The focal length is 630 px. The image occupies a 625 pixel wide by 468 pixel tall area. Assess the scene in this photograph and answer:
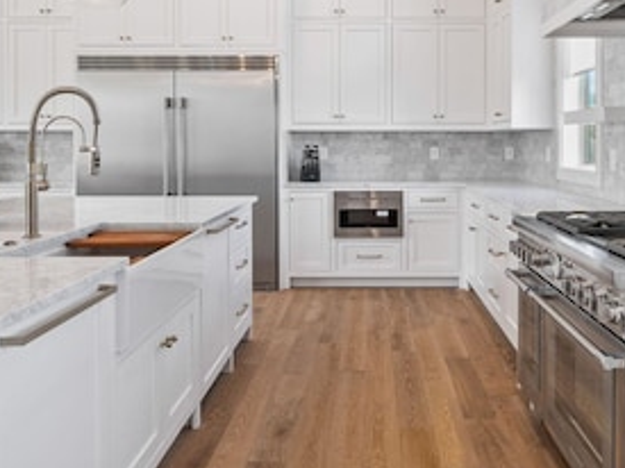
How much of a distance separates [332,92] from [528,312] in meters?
3.15

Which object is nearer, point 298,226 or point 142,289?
point 142,289

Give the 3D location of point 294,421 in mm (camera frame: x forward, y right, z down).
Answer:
(2855, -59, 785)

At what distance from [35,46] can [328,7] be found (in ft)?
8.10

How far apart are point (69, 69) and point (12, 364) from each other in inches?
180

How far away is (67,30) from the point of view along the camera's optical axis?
17.5 feet

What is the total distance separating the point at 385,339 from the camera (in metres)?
3.91

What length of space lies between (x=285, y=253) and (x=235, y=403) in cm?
221

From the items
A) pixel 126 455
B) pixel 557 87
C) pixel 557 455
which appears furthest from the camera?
pixel 557 87

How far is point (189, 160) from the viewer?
5.06 meters

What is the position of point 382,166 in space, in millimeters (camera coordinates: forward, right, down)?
(5617, 655, -620)

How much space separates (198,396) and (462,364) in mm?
1427

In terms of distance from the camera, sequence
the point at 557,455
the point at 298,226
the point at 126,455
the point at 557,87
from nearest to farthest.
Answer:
the point at 126,455 → the point at 557,455 → the point at 557,87 → the point at 298,226

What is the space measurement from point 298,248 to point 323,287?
0.38 m

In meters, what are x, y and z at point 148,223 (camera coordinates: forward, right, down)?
(2.63, -0.64, -0.06)

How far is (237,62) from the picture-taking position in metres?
5.01

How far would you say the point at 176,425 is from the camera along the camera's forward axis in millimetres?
2509

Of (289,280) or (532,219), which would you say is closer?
(532,219)

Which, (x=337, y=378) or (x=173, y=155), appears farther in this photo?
(x=173, y=155)

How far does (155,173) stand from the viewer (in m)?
5.13

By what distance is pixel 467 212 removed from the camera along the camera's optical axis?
4.87 m

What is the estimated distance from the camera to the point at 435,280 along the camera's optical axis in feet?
16.9

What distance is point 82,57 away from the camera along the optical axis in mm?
5163
